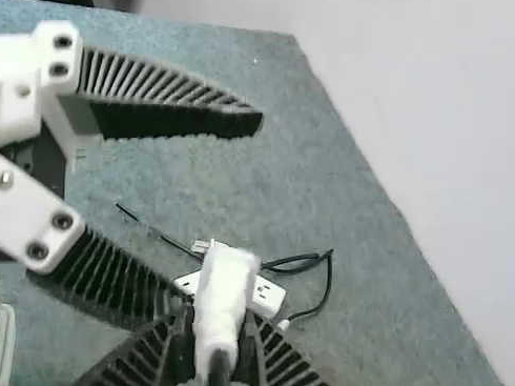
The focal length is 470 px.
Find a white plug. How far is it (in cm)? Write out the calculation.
Location: (218, 322)
Endpoints: (194, 307), (243, 320)
Size in the image = sqrt((243 - 194)**2 + (320 - 307)**2) = 51 px
Real size ~ 1.4 cm
Depth = focal length * real size / size in the image = 470 * 1.4 / 51 = 12.9 cm
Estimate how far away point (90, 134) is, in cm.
16.1
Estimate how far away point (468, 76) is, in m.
0.540
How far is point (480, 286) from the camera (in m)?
0.554
